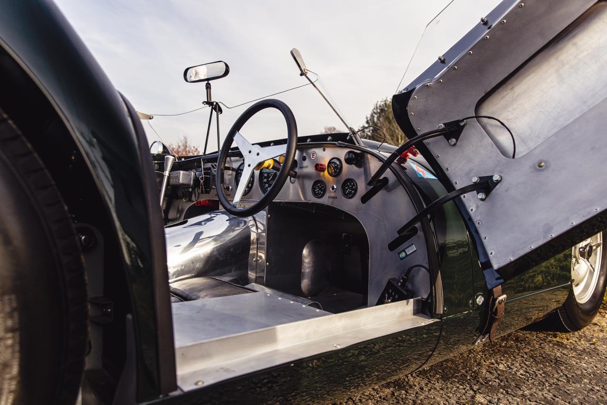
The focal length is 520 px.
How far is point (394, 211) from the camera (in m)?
1.674
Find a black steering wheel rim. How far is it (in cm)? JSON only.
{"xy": [280, 173], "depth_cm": 164.5}
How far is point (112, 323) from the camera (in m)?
1.150
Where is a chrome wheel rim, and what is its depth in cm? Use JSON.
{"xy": [586, 267], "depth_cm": 234.8}
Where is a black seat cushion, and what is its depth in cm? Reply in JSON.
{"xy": [203, 289], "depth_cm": 190.4}
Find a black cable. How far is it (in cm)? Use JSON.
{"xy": [502, 125], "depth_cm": 144.9}
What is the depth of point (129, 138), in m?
1.079
